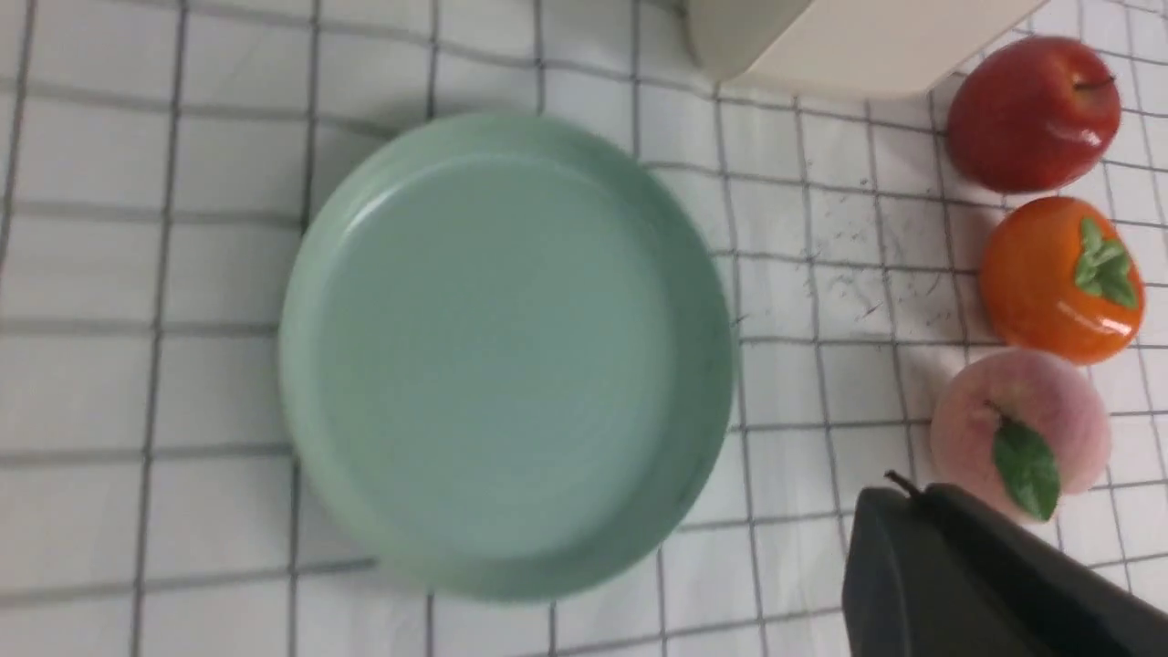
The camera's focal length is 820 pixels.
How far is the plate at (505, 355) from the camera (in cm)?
32.4
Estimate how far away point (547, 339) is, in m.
0.337
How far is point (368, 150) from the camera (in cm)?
32.7
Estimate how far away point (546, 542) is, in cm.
31.9
